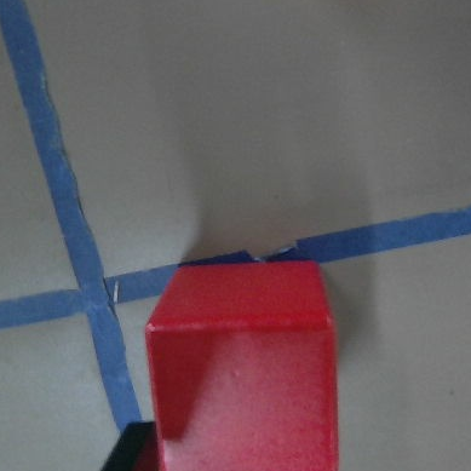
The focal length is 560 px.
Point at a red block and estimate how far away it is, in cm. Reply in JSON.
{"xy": [246, 379], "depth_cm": 14.8}
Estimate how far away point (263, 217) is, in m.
0.188
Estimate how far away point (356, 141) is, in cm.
18.2
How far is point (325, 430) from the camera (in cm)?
15.1
